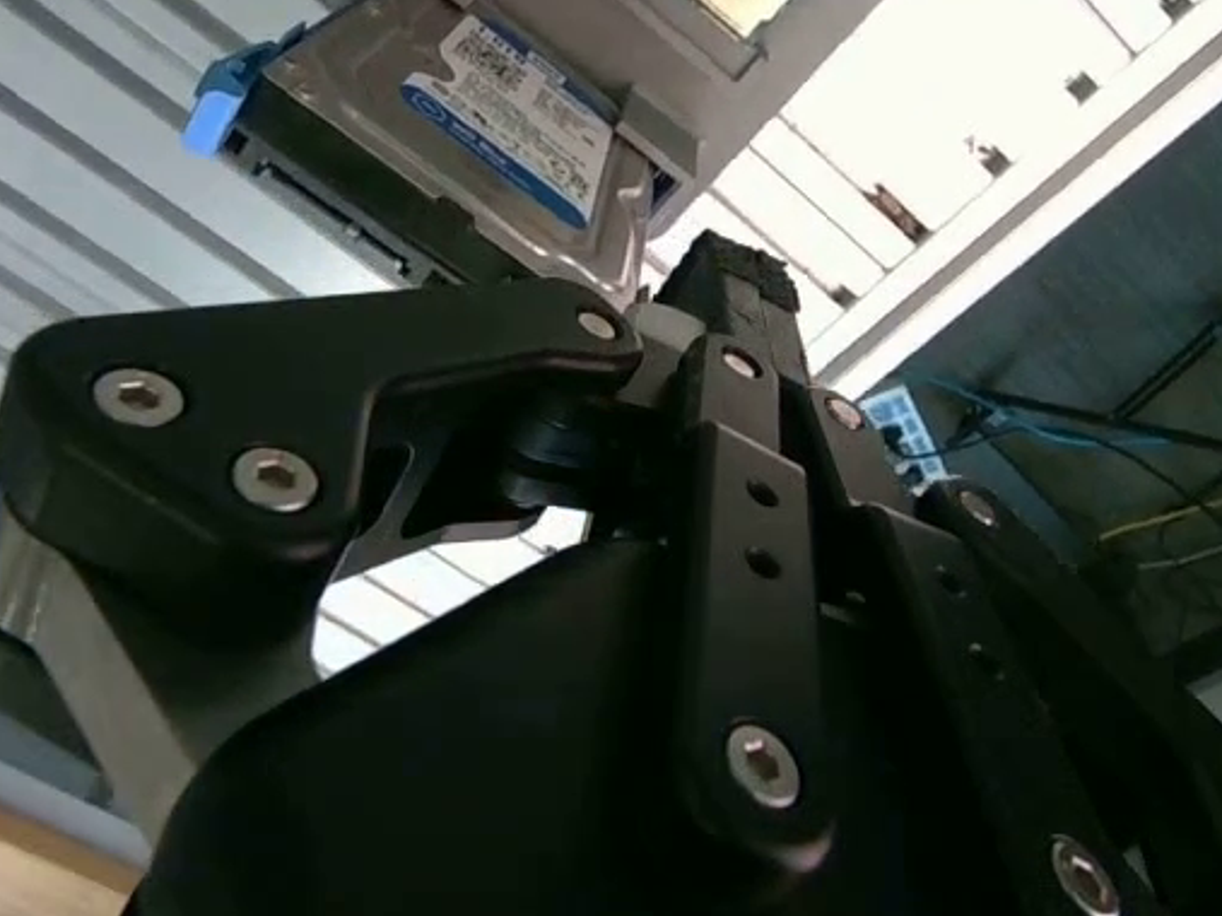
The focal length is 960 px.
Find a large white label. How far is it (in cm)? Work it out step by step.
Pixel: (519, 116)
Edge pixels: (442, 56), (601, 174)
Size in pixels = sqrt((601 - 442)^2 + (174 - 56)^2) = 198 px
Real size: about 5.6 cm
Distance = focal length * real size / size in pixels = 960 * 5.6 / 198 = 27.2 cm
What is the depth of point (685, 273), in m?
0.17
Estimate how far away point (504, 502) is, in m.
0.11
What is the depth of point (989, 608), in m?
0.10
